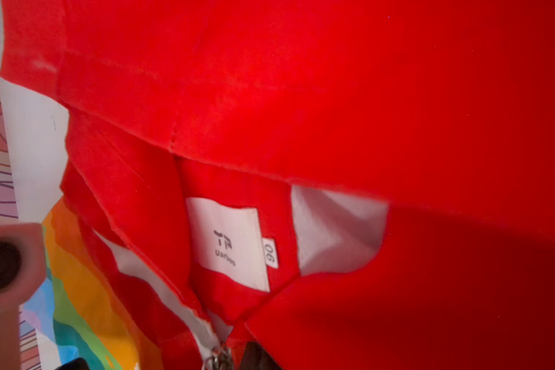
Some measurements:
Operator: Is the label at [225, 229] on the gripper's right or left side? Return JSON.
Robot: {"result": "left"}
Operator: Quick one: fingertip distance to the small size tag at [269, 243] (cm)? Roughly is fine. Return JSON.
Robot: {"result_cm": 4}
